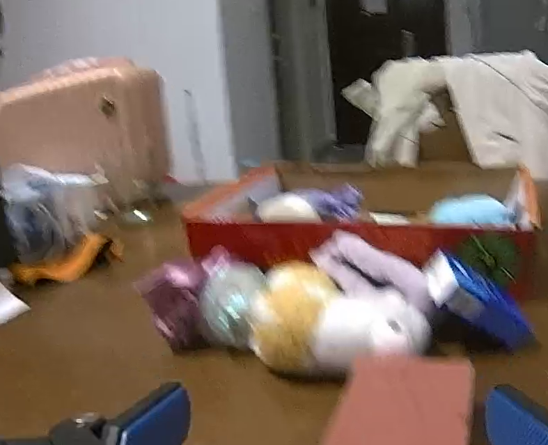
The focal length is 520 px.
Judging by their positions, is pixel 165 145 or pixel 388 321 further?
pixel 165 145

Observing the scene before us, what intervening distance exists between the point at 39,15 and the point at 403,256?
3.656 metres

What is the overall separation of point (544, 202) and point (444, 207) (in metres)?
0.197

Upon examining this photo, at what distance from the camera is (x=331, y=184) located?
664mm

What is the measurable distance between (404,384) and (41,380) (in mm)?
286

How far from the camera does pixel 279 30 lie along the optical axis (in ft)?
12.978

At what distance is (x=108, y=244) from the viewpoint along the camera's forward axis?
617mm

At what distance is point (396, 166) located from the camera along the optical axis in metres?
0.624

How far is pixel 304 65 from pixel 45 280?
4.138m

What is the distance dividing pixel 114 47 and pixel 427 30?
2.850 meters

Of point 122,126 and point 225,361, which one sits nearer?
point 225,361

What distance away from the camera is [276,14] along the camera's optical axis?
392.4 centimetres

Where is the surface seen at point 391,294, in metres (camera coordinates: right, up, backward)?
(0.081, -0.050, -0.351)

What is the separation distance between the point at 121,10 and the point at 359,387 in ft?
10.721

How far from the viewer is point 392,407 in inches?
9.95

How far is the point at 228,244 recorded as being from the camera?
1.602 feet

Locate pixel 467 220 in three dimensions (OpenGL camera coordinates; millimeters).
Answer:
(205, 4, -526)

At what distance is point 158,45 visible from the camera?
3015 mm

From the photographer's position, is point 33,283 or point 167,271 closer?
point 167,271

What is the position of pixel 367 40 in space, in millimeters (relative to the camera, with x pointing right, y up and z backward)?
(846, 1747, -4683)

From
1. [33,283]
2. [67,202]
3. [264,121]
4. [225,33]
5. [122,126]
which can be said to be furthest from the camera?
[264,121]

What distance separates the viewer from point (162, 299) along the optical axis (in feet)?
1.277

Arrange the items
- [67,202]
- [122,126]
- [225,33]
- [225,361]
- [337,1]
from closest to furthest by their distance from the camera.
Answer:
[225,361] → [67,202] → [122,126] → [225,33] → [337,1]
